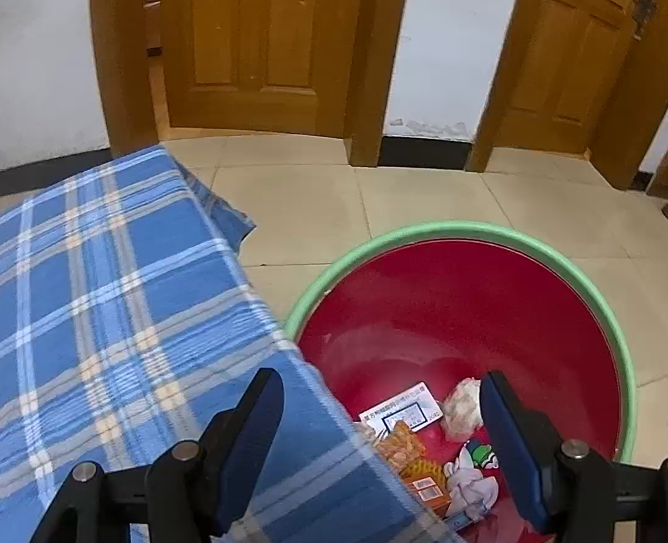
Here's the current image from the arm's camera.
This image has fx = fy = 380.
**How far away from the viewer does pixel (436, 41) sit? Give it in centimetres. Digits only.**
100.1

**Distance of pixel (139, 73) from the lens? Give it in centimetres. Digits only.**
110.3

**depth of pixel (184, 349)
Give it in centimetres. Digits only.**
18.2

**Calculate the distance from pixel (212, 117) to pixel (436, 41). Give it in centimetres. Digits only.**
93.3

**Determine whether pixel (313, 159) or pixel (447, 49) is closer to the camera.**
pixel (447, 49)

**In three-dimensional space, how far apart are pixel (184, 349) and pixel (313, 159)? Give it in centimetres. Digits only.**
125.8

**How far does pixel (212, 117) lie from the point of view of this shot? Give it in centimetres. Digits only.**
143.6

